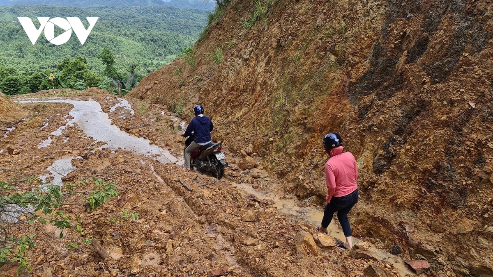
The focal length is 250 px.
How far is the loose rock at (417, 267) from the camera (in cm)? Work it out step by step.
Opposite edges: (405, 262), (429, 263)
True size ≈ 26.1 cm
Apparent size = √((429 − 405)² + (263 − 262)²) = 24 px
Distance from the camera = focal length × true size / apparent size = 250 × 26.1 / 24 = 271.9 cm
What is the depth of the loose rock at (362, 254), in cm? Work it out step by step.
Opposite edges: (349, 253), (379, 259)
True size ≈ 36.7 cm
Apparent size = √((379 − 349)² + (259 − 253)²) = 31 px
Distance from the camera = focal length × true size / apparent size = 250 × 36.7 / 31 = 296.0 cm
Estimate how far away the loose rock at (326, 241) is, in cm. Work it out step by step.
Opposite edges: (313, 235), (335, 246)
True size ≈ 31.7 cm
Apparent size = √((335 − 313)² + (246 − 235)²) = 25 px
Distance from the camera = focal length × true size / apparent size = 250 × 31.7 / 25 = 317.0 cm
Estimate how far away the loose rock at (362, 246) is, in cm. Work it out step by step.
Opposite edges: (354, 246), (369, 243)
True size ≈ 19.7 cm
Apparent size = √((369 − 354)² + (246 − 243)²) = 15 px
Distance from the camera = focal length × true size / apparent size = 250 × 19.7 / 15 = 328.3 cm
